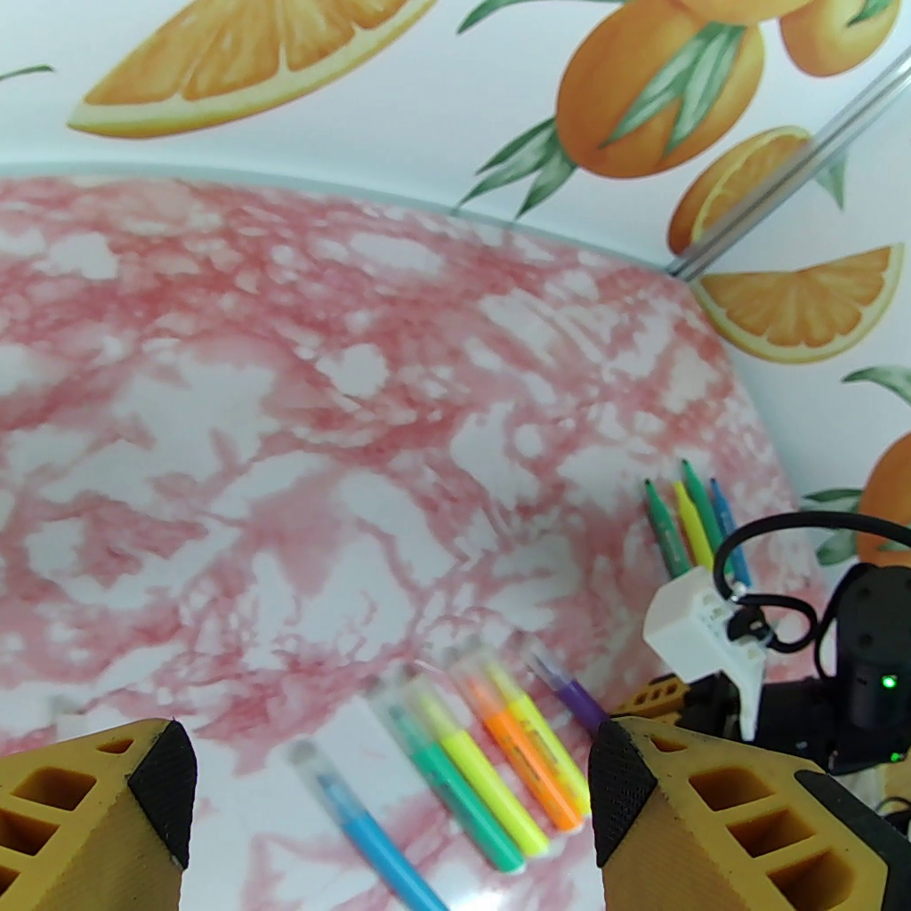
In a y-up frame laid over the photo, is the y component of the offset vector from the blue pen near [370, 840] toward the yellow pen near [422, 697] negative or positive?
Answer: positive
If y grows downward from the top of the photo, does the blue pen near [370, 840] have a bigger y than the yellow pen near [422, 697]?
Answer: yes
